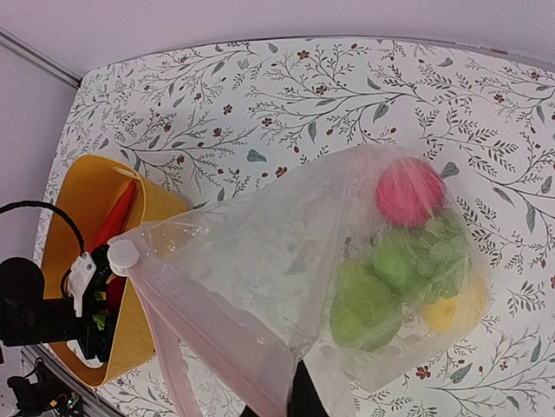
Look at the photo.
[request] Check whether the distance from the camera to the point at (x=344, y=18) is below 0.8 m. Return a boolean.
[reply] true
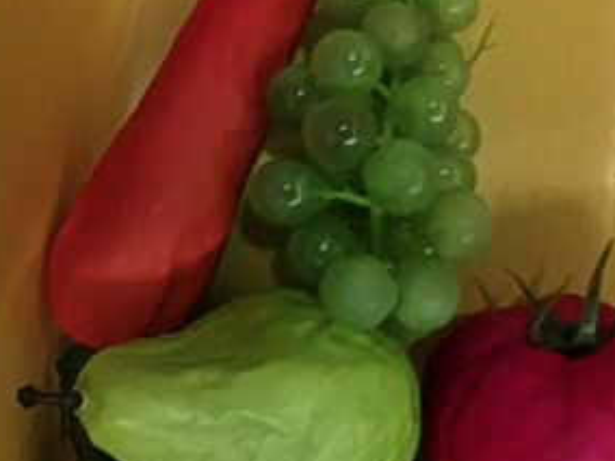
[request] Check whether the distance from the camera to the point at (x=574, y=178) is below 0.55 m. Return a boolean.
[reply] true
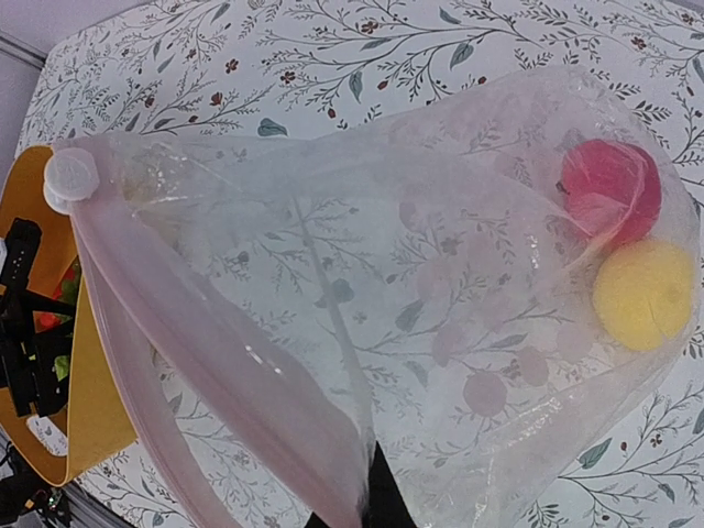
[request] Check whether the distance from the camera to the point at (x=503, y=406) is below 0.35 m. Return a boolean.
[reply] true
